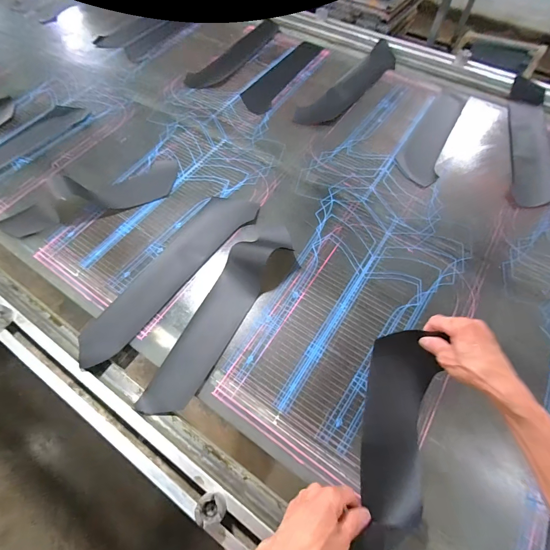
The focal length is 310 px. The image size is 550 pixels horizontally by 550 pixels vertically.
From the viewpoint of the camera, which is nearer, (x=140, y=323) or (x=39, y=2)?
(x=140, y=323)

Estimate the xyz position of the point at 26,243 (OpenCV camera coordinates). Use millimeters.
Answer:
(-536, -67, 660)

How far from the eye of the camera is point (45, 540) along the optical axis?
987mm

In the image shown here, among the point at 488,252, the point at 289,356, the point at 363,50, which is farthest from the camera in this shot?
the point at 363,50

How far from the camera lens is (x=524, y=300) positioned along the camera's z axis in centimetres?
61.0

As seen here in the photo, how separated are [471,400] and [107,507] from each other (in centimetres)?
121.4

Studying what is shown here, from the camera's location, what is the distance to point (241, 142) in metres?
0.817

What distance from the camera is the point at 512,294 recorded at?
61.8cm

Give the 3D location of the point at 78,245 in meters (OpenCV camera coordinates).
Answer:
(-0.425, -0.064, 0.664)

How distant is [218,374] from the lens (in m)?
0.544

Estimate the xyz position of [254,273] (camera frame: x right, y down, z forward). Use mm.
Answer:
(-41, -4, 618)

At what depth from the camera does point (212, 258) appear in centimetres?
66.0

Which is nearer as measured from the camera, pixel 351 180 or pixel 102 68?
pixel 351 180

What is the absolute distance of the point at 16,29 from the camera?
1.084m

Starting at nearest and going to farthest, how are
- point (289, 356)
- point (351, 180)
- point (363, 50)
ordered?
point (289, 356) < point (351, 180) < point (363, 50)

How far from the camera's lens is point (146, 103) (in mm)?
887

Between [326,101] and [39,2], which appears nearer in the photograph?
[326,101]

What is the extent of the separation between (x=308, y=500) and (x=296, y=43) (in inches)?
49.91

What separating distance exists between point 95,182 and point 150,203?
0.139 metres

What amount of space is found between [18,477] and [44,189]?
1029mm

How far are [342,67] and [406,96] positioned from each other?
8.78 inches

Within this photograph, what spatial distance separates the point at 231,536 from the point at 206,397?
0.192 meters

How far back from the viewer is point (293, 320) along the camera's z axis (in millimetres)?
592
